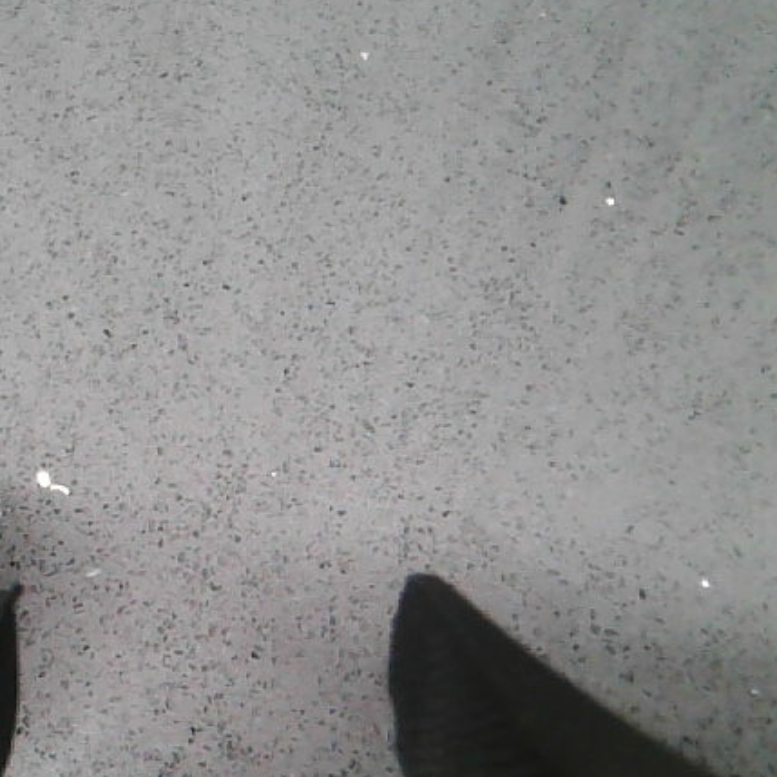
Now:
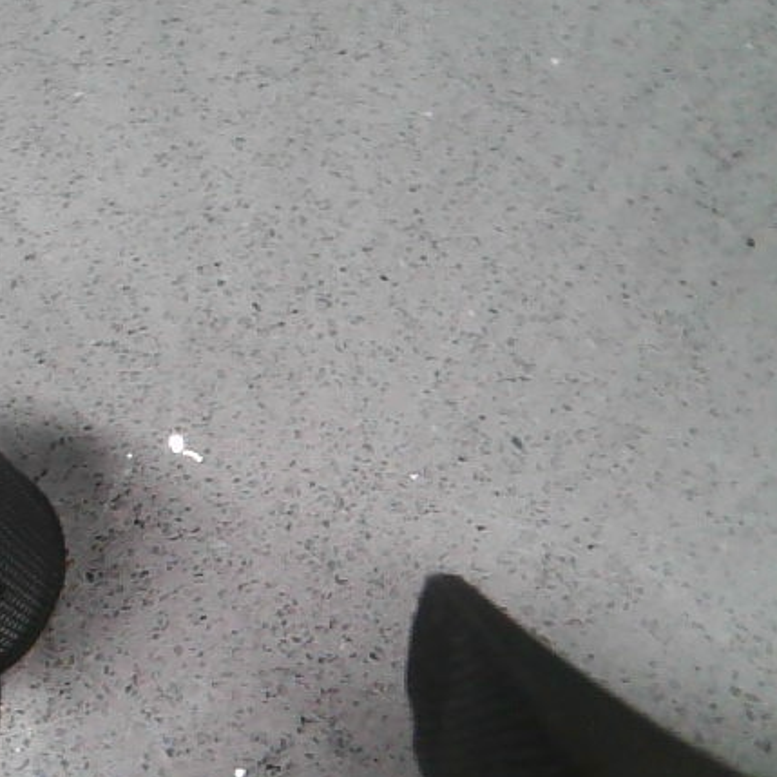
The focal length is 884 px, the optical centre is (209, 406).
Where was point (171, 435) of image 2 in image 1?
[37, 472]
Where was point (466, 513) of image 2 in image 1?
[326, 501]
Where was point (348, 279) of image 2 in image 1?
[192, 293]
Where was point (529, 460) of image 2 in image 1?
[380, 441]
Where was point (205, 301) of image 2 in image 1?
[57, 335]
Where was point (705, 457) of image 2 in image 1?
[542, 411]
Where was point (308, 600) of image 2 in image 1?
[187, 611]
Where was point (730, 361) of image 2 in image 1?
[556, 316]
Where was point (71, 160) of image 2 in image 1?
out of view
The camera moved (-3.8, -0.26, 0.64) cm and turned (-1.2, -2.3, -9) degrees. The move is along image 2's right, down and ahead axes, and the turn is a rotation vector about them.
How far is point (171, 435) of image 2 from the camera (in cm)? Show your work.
Match in image 1: (37, 472)
Lens distortion: small
Corrected for the turn = (37, 472) rotated by (1.2, 2.3, 9) degrees = (67, 428)
Shift in x = 67 - 171 = -104 px
Pixels from centre = 67 - 209 = -142 px
Depth = (focal length * move right - pixels from centre * move ahead) / shift = (884 * (-3.8) - (-142) * 0.64) / (-104) = (-3359.2 - (-90.88)) / (-104) = -3268.32 / (-104) = 31.4 cm
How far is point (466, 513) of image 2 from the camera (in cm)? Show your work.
Match in image 1: (326, 501)
Lens distortion: small
Corrected for the turn = (326, 501) rotated by (1.2, 2.3, 9) degrees = (347, 503)
Shift in x = 347 - 466 = -119 px
Pixels from centre = 347 - 209 = 138 px
Depth = (focal length * move right - pixels from centre * move ahead) / shift = (884 * (-3.8) - 138 * 0.64) / (-119) = (-3359.2 - 88.32) / (-119) = -3447.52 / (-119) = 29.0 cm
